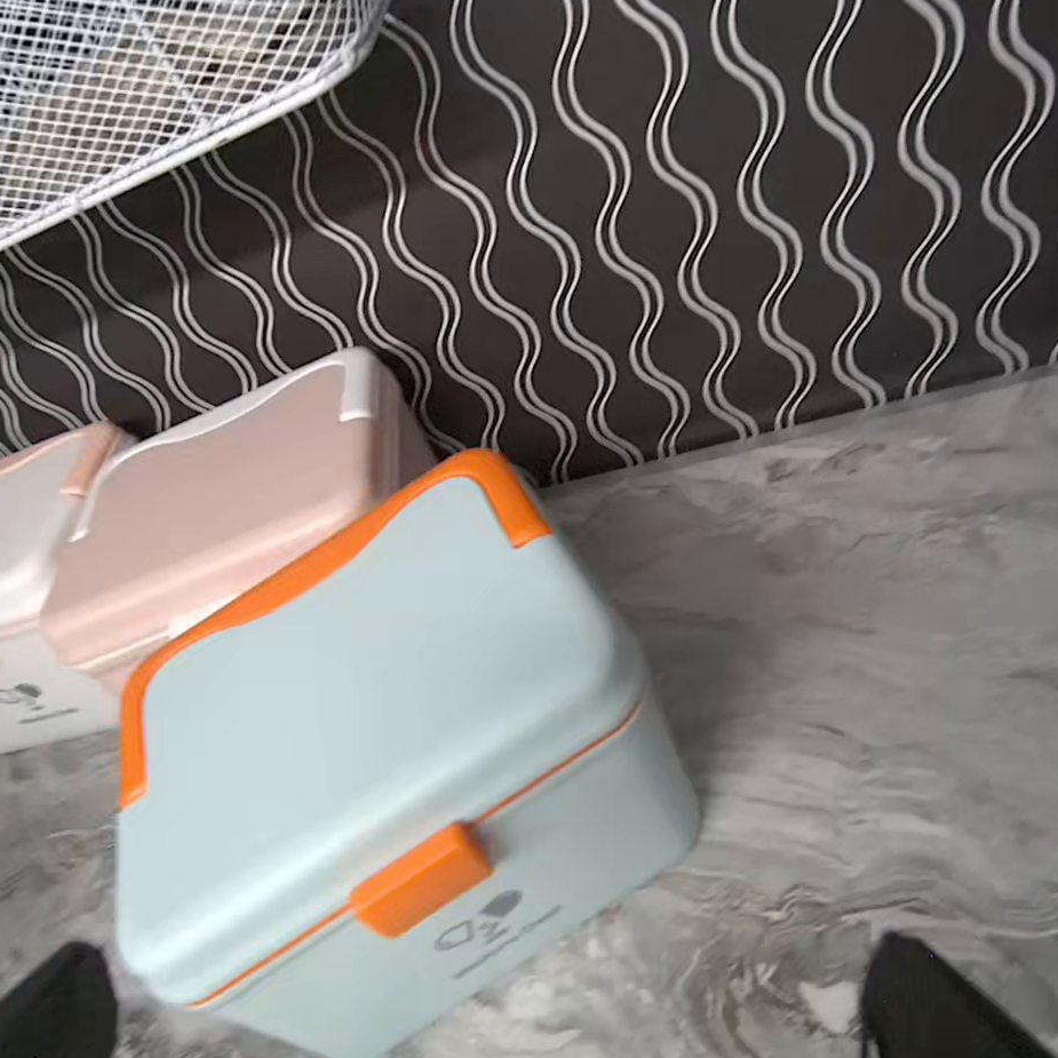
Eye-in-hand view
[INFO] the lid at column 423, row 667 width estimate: 21.0 centimetres
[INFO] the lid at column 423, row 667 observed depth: 29.7 centimetres
